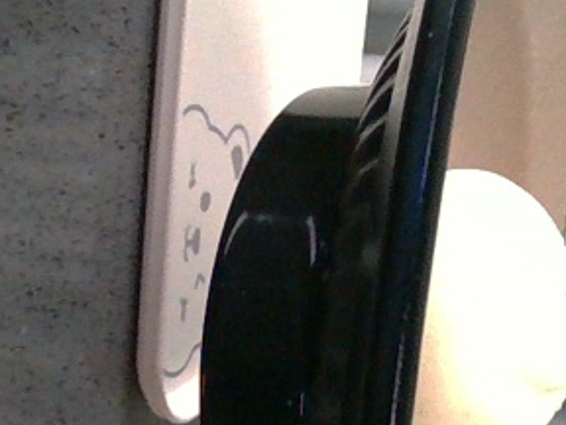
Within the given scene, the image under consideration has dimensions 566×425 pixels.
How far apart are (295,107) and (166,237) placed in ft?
0.526

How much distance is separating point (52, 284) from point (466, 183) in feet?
0.466

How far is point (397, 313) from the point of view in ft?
0.242

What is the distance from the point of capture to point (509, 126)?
21.5 centimetres

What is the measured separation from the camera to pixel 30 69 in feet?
0.729

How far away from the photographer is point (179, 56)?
0.992 feet

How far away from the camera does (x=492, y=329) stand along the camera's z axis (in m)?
0.142

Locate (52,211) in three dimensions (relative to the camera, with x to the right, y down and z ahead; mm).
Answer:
(-71, 0, 239)

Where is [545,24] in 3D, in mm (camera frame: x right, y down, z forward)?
(68, -48, 208)

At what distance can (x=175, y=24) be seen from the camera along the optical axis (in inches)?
11.65

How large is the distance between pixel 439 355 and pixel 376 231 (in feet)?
0.223

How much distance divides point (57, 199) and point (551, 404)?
15.7 centimetres

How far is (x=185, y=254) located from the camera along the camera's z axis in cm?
31.8

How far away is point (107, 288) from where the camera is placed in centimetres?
27.6

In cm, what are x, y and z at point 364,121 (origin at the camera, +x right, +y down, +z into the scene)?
(1.0, -1.2, 10.2)

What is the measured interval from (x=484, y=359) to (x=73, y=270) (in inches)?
6.03

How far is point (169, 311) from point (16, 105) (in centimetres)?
11.5

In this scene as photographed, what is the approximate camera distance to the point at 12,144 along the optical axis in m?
0.217
